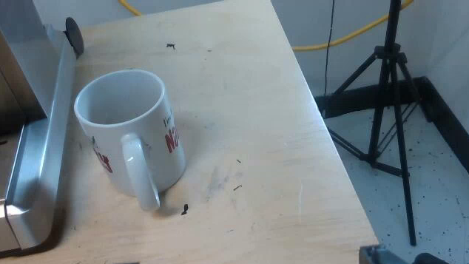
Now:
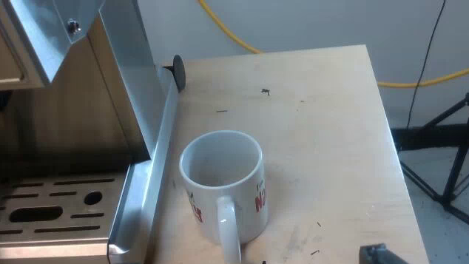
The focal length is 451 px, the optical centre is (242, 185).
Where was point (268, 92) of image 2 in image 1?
[173, 46]
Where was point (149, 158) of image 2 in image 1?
[45, 117]
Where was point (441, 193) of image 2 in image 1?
[366, 152]
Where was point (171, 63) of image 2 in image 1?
[63, 26]
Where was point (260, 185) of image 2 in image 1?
[167, 121]
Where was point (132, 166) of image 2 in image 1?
[26, 125]
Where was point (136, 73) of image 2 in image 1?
[15, 22]
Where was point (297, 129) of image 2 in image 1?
[207, 77]
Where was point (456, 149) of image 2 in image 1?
[374, 109]
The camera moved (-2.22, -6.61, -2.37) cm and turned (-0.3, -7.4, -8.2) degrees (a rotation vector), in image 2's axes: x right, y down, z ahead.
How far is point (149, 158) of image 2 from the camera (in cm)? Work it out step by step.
Same point in image 1: (45, 117)
Lens distortion: small
With the camera's turn undone = (45, 117) rotated by (0.3, 7.4, 8.2) degrees = (122, 95)
Disparity in y = 95 - 158 = -63 px
Pixels from centre = 95 - 185 = -90 px
Depth = (focal length × move down - pixels from centre × move ahead) / disparity = (451 × (-6.61) - (-90) × (-2.37)) / (-63) = (-2981.11 - 213.3) / (-63) = -3194.41 / (-63) = 50.7 cm
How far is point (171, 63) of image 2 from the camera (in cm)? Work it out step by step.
Same point in image 1: (63, 26)
Lens distortion: small
With the camera's turn undone = (63, 26) rotated by (0.3, 7.4, 8.2) degrees = (150, 10)
Disparity in y = 10 - 63 = -53 px
Pixels from centre = 10 - 185 = -175 px
Depth = (focal length × move down - pixels from centre × move ahead) / disparity = (451 × (-6.61) - (-175) × (-2.37)) / (-53) = (-2981.11 - 414.75) / (-53) = -3395.86 / (-53) = 64.1 cm
